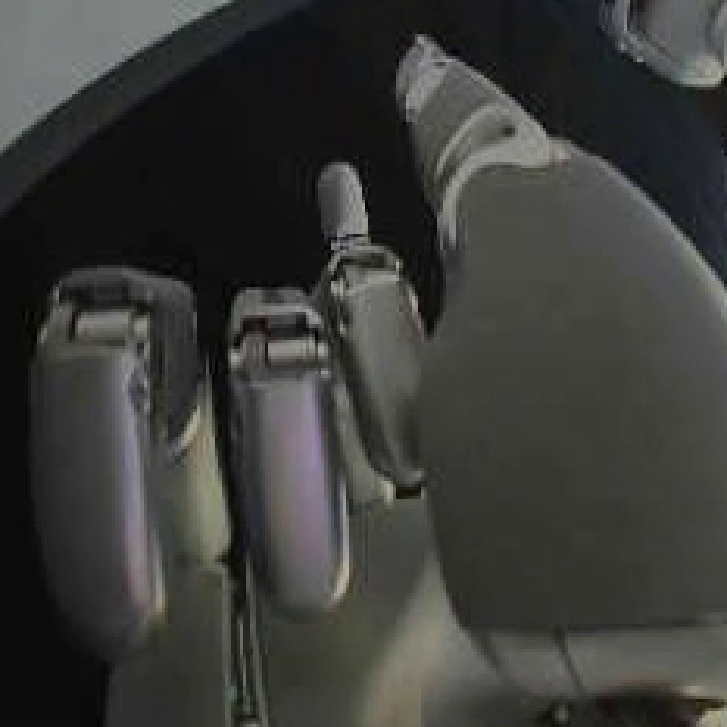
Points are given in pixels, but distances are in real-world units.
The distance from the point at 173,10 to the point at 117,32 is 4.2cm.
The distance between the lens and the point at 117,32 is 18.9cm.
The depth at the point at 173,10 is 21.3cm.
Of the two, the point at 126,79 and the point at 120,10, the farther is the point at 126,79.
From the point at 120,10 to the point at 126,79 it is 8.2cm.
